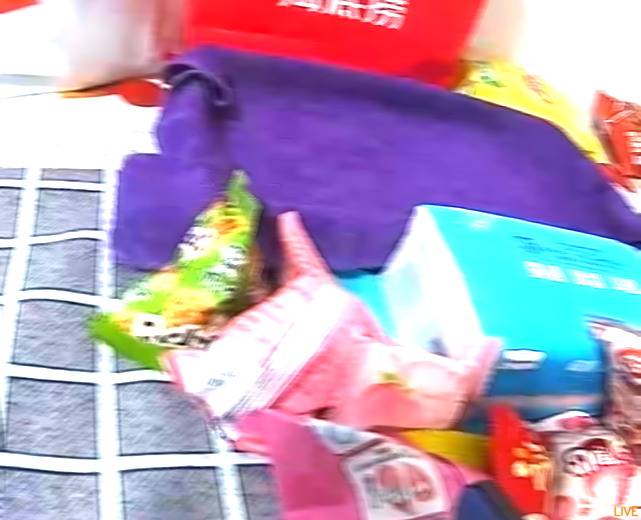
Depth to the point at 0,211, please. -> 24.5 cm
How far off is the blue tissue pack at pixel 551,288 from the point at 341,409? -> 11.9 cm
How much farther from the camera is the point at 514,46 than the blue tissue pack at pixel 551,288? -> 33.4 cm
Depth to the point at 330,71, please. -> 41.8 cm
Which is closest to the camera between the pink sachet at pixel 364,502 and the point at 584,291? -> the pink sachet at pixel 364,502
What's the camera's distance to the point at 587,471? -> 20.3 cm
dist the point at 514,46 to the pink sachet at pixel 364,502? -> 56.5 cm
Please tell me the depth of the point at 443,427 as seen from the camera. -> 17.9 cm
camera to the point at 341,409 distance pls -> 16.5 cm
